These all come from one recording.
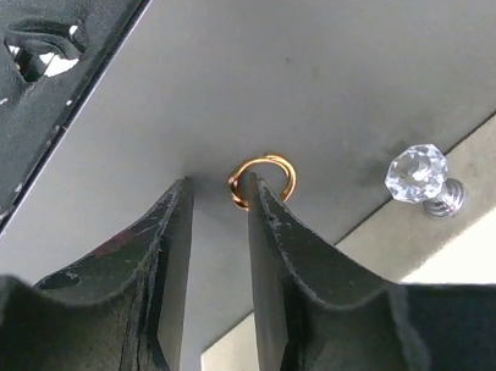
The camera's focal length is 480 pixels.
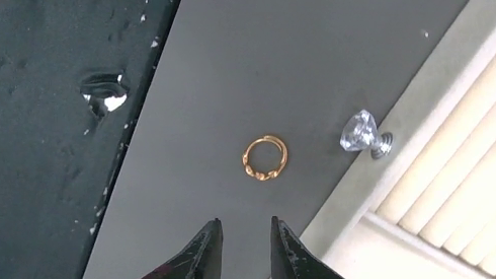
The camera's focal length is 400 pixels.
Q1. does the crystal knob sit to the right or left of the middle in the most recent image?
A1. right

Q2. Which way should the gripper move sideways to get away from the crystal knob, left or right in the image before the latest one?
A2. left

